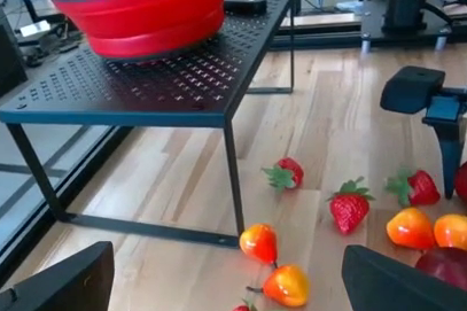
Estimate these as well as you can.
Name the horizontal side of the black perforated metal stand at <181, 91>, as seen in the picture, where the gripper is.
right

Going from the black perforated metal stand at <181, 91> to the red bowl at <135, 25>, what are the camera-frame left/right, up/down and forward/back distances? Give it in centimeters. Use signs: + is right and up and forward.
[-4.0, 6.2, 2.0]

